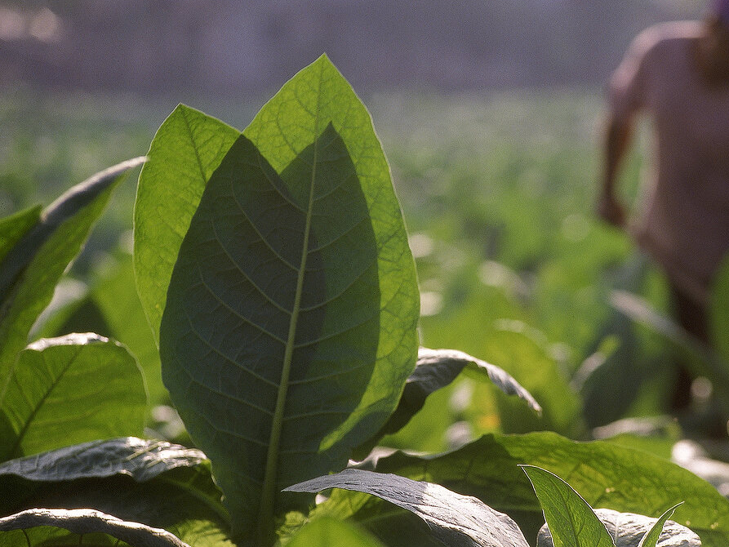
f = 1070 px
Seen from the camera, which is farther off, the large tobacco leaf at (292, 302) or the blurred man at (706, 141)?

the blurred man

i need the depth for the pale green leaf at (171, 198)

101.2 centimetres

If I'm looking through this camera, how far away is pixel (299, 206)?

101.9 centimetres

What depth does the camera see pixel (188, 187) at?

101.2 centimetres

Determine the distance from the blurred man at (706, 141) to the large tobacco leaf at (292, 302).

178.9 centimetres

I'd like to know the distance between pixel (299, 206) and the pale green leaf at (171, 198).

12.0 centimetres

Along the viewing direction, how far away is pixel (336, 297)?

102.8 centimetres

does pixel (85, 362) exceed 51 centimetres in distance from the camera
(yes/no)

yes

